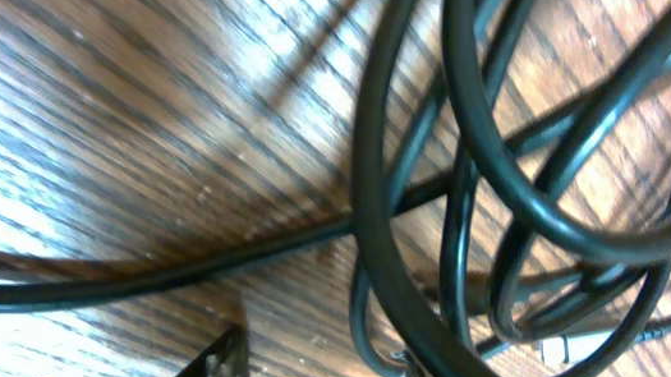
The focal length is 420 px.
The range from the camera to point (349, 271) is 3.9 inches.
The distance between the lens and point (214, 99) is 2.9 inches.
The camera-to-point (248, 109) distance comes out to 3.0 inches.
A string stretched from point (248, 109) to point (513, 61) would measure 2.3 inches.
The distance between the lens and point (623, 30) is 4.0 inches.
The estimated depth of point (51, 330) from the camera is 3.1 inches.
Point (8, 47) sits 2.4 inches from the camera.
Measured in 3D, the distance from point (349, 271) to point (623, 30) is 3.4 inches.
